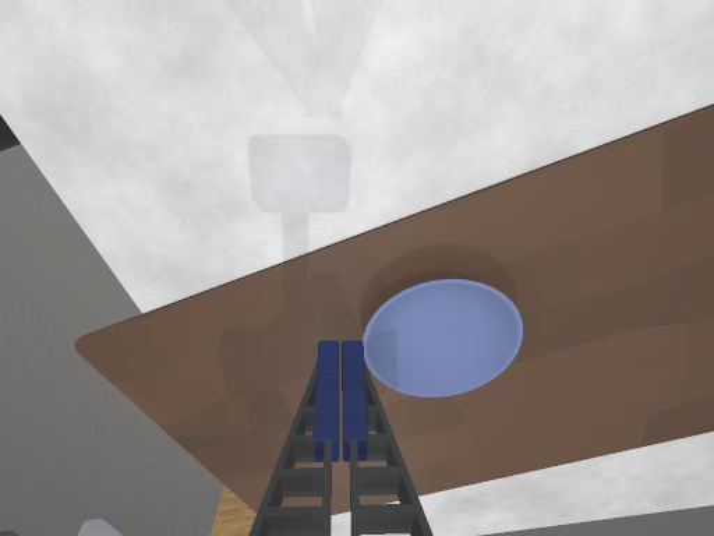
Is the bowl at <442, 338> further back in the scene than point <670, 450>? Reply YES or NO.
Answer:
NO.
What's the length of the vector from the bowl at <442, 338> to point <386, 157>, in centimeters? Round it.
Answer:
14 cm.
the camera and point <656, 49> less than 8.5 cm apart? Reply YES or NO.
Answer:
NO.
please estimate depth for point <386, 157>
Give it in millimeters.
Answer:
222 mm.
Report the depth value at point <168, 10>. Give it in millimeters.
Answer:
183 mm.
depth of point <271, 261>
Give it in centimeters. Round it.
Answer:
26 cm.
